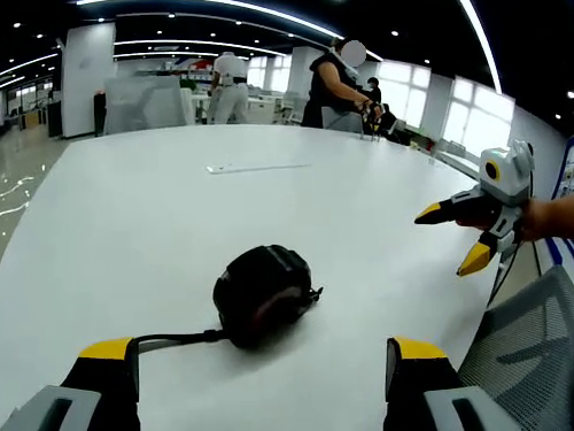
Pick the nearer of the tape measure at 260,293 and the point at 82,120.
tape measure at 260,293

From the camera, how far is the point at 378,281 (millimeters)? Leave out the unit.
312

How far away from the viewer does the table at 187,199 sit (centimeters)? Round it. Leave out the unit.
42

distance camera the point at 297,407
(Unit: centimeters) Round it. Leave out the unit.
15

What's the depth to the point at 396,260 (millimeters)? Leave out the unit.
363

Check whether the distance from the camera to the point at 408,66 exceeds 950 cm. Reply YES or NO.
NO

